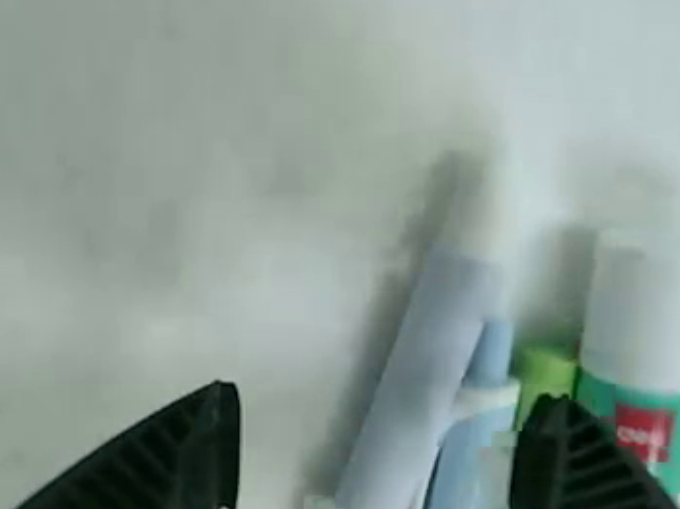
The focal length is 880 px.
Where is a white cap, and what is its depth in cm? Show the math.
Location: (647, 318)
Edges: (640, 389), (662, 232)
Apparent span = sqrt((662 - 640)^2 + (389 - 232)^2) = 159 px
Physical span: about 3.6 cm
Depth = focal length * physical span / apparent span = 880 * 3.6 / 159 = 19.9 cm
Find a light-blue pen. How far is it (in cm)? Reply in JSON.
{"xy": [460, 506], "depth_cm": 20.1}
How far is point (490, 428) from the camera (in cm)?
19.8
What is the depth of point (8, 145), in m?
0.202
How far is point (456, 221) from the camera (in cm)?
21.1
